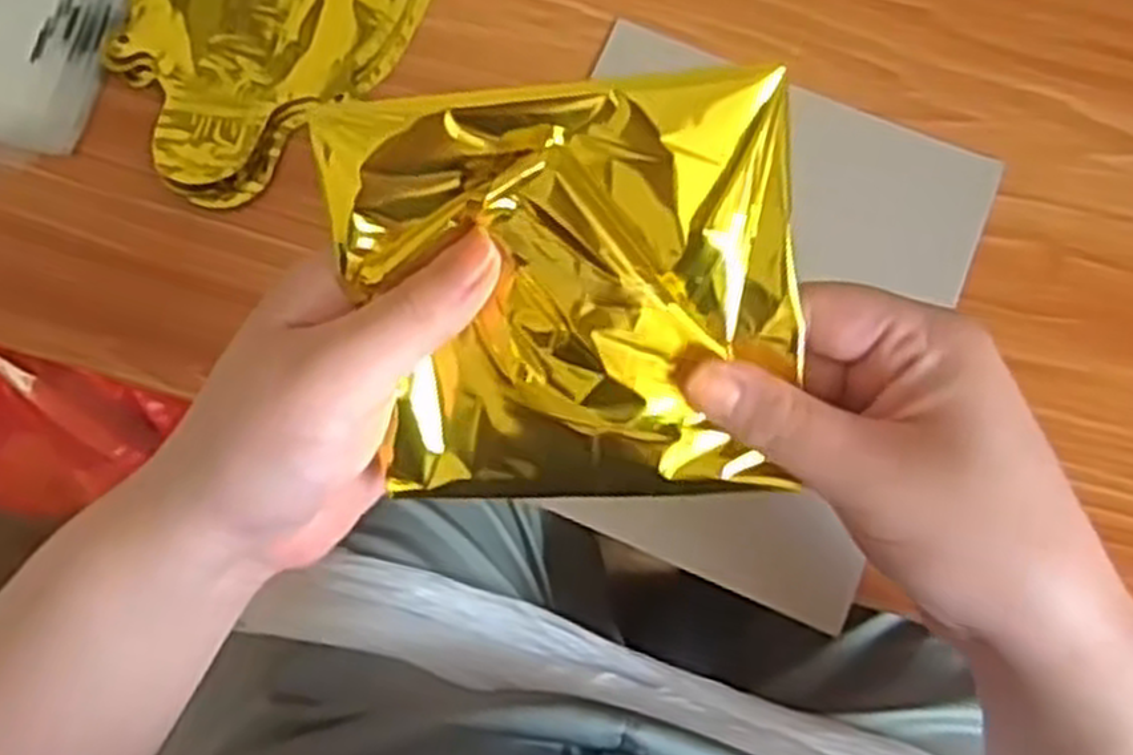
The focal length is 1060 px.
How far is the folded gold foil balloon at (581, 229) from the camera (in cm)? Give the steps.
Opposite edges: (340, 275), (798, 278)
Physical span ~ 12.6 cm
Span in the image = sqrt((798 - 340)**2 + (278 - 275)**2) = 458 px
Distance from the camera = focal length * physical span / span in the image = 1060 * 12.6 / 458 = 29.2 cm
